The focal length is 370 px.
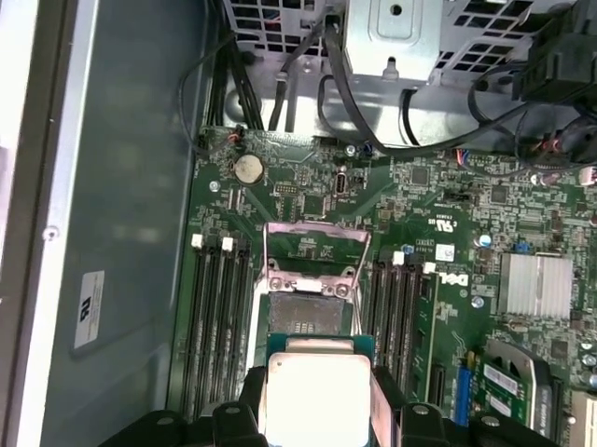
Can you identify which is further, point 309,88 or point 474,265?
point 309,88

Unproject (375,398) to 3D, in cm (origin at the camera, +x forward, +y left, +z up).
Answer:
(14.0, -3.0, -6.5)

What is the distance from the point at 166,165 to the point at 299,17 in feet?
0.41

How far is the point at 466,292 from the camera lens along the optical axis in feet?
0.86

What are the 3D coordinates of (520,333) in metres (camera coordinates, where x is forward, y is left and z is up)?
(0.260, -0.158, -0.075)

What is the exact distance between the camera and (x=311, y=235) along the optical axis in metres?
0.26

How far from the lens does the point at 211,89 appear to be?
28.4 cm

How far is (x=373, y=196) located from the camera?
0.874 feet

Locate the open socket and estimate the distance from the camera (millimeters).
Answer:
(307, 316), 259 millimeters

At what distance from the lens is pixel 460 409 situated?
25.3 cm

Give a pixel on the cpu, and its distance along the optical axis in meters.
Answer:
[314,390], 0.151 meters

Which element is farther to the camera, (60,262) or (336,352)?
(336,352)

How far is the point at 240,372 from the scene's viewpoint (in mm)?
260

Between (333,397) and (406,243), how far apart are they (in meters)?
0.14

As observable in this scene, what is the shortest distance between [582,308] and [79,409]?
31.5cm

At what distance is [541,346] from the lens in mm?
260

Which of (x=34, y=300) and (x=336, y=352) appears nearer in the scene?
(x=34, y=300)

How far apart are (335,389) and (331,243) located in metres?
0.13

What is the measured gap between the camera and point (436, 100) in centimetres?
28.3
